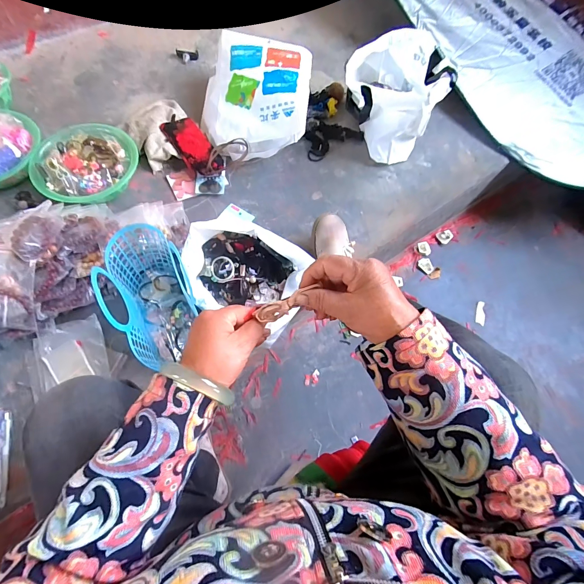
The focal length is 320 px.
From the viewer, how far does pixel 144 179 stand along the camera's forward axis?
84.6 cm

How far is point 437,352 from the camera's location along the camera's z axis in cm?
27.4

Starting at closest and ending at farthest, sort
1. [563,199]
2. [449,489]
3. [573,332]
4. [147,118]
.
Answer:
[449,489] → [147,118] → [573,332] → [563,199]

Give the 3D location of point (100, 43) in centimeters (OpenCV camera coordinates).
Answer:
(-62.9, -81.7, 105.7)

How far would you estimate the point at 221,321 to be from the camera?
0.306m

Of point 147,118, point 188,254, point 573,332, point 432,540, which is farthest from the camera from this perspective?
point 573,332

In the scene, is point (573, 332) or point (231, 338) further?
point (573, 332)

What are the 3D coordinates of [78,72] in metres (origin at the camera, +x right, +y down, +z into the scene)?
(-0.665, -0.684, 1.002)

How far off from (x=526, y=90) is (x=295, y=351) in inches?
45.04

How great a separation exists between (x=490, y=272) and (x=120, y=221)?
42.85 inches

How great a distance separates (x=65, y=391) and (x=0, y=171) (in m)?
0.647

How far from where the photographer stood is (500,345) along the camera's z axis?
93.7 centimetres

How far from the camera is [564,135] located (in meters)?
1.055

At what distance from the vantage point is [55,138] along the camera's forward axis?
80.3 centimetres

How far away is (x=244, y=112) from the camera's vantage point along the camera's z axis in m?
0.853

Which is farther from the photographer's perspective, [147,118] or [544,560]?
[147,118]

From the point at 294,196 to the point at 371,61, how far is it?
464mm

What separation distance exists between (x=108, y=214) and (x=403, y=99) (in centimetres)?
75.9

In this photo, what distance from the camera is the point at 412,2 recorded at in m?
1.054

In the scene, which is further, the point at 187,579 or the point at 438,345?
the point at 438,345

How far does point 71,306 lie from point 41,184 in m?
0.310

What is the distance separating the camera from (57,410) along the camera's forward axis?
39.0cm

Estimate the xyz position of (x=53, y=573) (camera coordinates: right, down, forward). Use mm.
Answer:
(-165, 195, 223)
